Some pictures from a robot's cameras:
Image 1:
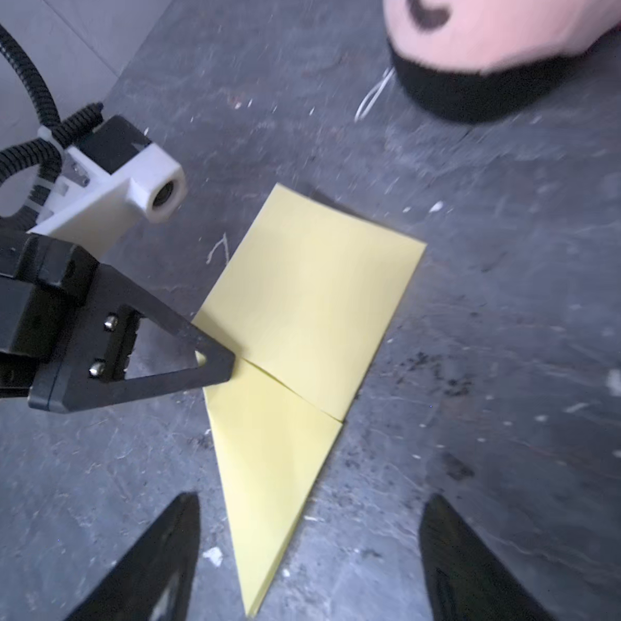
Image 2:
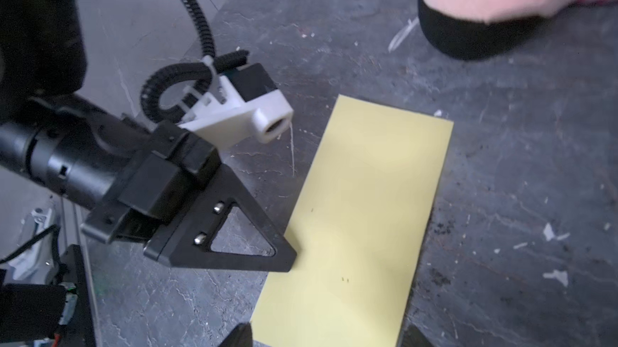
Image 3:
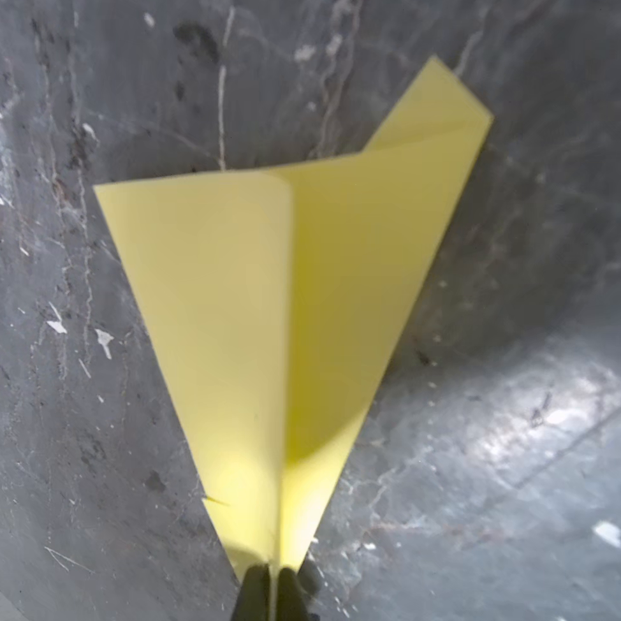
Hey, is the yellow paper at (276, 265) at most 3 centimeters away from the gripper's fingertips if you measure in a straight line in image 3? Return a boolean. false
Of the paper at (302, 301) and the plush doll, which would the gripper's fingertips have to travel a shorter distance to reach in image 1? paper
